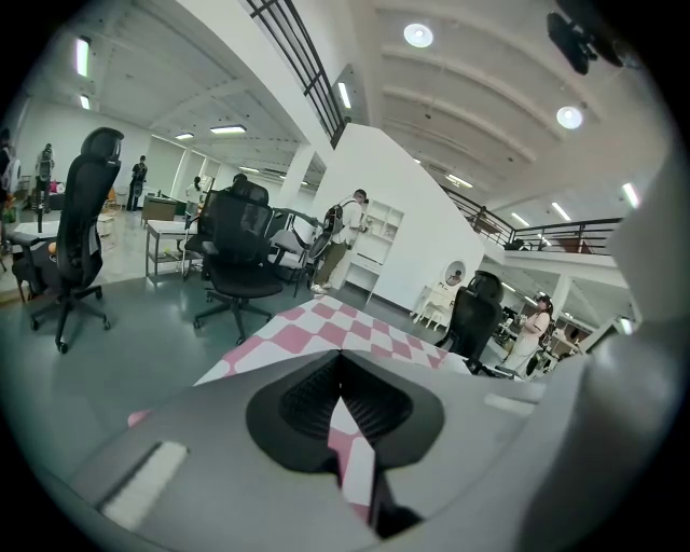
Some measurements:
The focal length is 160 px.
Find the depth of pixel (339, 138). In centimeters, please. About 312.9 cm from the camera.
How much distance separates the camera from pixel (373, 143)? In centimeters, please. Roughly 291.2 cm.
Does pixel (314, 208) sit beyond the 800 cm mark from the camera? No
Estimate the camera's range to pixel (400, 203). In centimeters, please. It's about 298.3 cm away.
